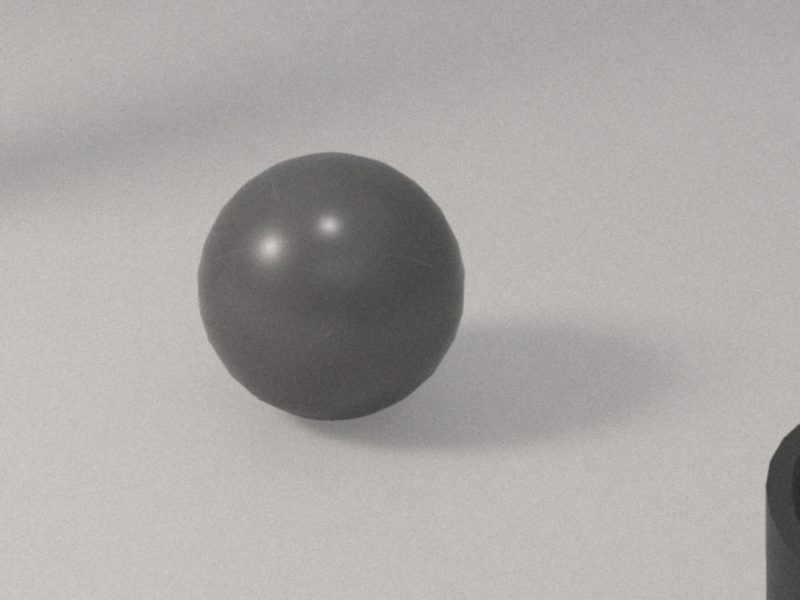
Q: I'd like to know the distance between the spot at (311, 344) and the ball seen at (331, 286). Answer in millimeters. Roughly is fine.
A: 15 millimetres.
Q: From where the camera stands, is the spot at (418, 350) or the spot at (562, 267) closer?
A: The spot at (418, 350).
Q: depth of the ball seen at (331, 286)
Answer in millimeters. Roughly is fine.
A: 410 millimetres.
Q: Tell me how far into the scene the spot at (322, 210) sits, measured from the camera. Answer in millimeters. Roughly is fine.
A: 415 millimetres.
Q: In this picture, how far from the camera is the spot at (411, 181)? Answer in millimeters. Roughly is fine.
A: 437 millimetres.
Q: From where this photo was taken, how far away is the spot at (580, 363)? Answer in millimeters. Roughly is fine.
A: 482 millimetres.
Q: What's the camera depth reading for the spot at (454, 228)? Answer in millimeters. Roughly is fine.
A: 568 millimetres.
